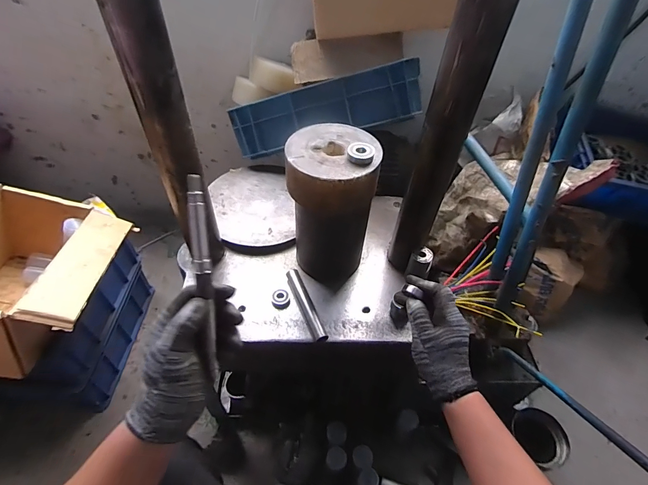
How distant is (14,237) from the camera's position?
0.828m

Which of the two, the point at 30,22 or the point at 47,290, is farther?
the point at 30,22

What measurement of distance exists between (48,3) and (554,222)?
4.849 feet

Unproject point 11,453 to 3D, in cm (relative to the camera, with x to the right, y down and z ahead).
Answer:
(-76.1, 51.5, 87.1)

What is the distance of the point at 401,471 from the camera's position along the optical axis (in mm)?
824

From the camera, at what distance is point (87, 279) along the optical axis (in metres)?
0.683

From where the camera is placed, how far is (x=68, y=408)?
95.2 cm

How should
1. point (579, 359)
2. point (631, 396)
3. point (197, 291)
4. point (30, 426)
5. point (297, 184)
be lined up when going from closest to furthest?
point (197, 291), point (297, 184), point (30, 426), point (631, 396), point (579, 359)

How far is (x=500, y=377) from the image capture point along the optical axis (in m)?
0.765

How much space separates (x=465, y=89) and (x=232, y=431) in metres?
0.871

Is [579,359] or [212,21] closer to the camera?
[212,21]

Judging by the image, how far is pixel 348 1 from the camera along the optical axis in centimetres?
72.5

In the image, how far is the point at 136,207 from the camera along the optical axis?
1.359 metres

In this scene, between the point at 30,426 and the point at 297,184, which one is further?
the point at 30,426

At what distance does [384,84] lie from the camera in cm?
75.6

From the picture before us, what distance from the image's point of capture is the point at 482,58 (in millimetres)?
428

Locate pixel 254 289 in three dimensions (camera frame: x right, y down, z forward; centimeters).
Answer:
(-13.1, 8.9, 67.4)

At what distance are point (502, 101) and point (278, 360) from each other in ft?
3.350

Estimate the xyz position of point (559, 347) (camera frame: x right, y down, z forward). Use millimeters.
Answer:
(714, 320, 1085)

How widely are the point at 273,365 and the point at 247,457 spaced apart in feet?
0.708

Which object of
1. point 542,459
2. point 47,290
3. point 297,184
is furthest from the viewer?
point 542,459

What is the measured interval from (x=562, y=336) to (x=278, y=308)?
93.8cm

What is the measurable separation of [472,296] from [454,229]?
16.2cm
